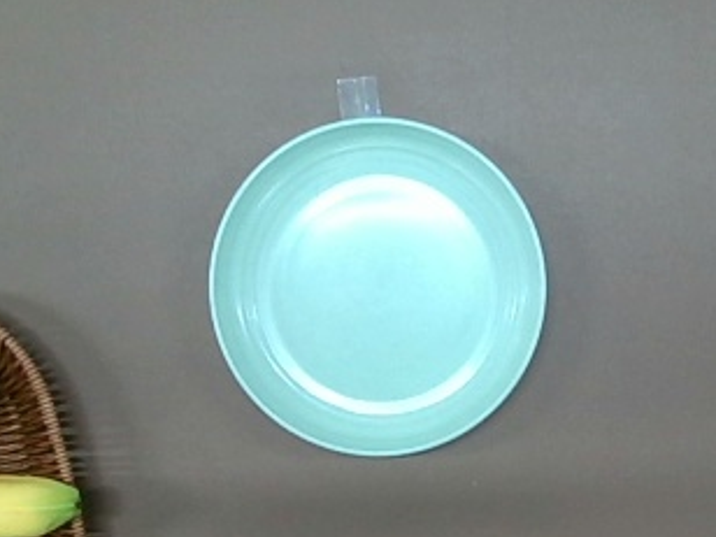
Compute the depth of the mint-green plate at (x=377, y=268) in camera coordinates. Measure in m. 0.545 meters
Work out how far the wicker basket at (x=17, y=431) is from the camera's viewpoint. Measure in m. 0.558 meters
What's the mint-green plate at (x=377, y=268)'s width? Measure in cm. 19.8 centimeters
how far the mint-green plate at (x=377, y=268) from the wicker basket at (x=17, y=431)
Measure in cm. 24.6 centimeters
